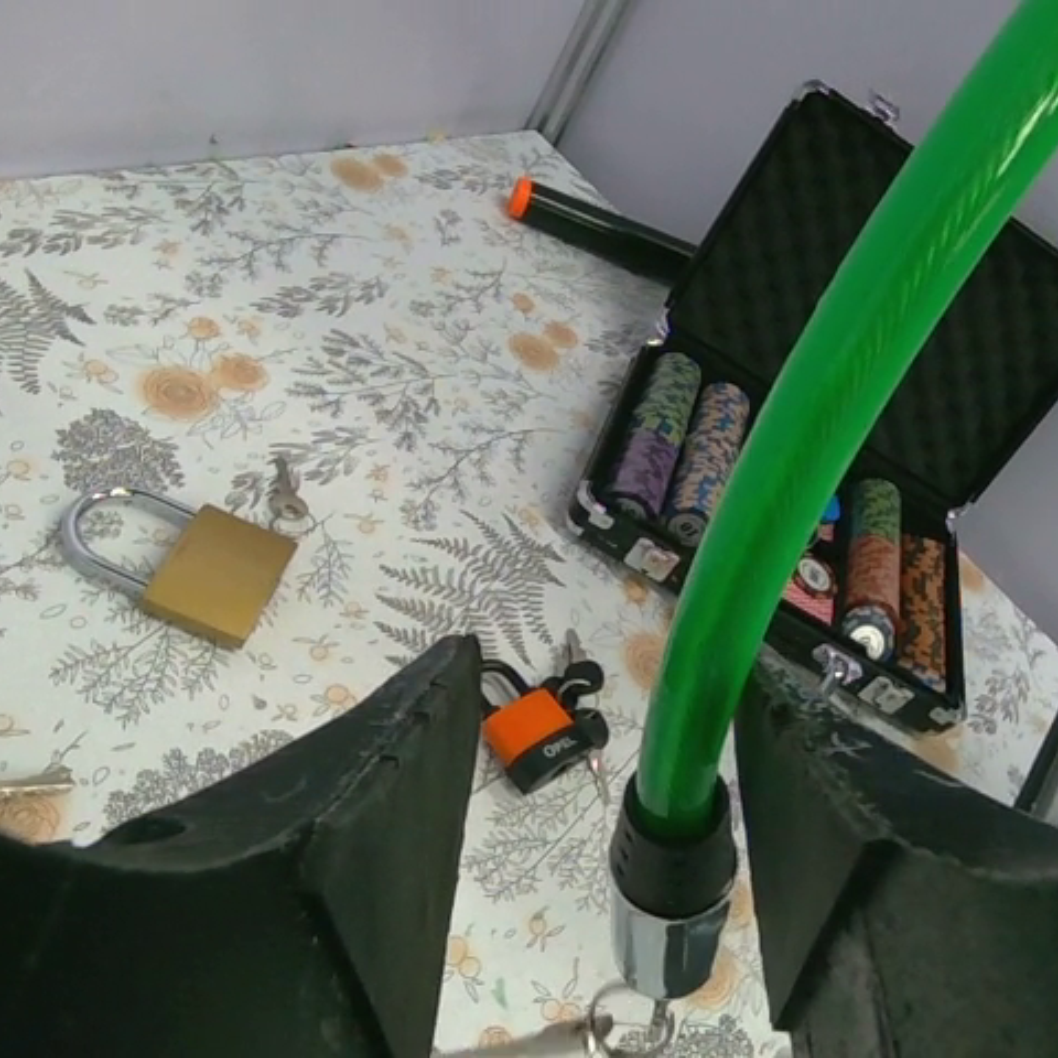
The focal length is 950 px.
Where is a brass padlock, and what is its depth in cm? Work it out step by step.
Location: (210, 585)
Endpoints: (67, 513), (270, 598)
Apparent size = √((270 − 67)² + (598 − 513)²) = 220 px
Actual size ≈ 10.1 cm
Distance = focal length × actual size ÷ apparent size = 950 × 10.1 ÷ 220 = 43.6 cm
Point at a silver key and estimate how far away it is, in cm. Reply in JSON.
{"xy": [283, 497], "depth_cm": 51.7}
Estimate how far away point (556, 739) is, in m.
0.478
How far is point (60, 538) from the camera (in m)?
0.435
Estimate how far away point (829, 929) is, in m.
0.085
